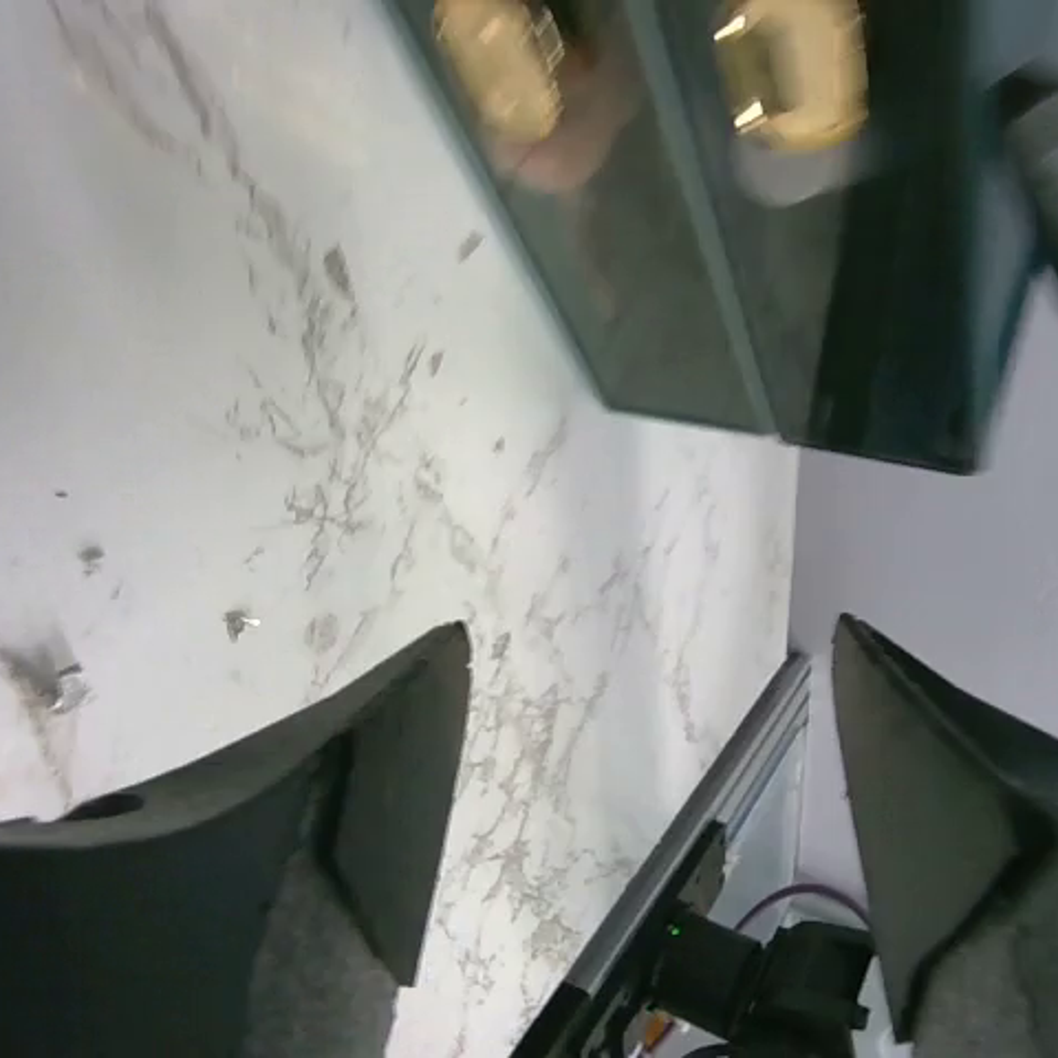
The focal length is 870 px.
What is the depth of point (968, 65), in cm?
18.0
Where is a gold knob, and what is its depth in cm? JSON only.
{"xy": [790, 54], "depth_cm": 17.8}
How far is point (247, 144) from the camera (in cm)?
21.0
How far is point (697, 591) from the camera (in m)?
0.526
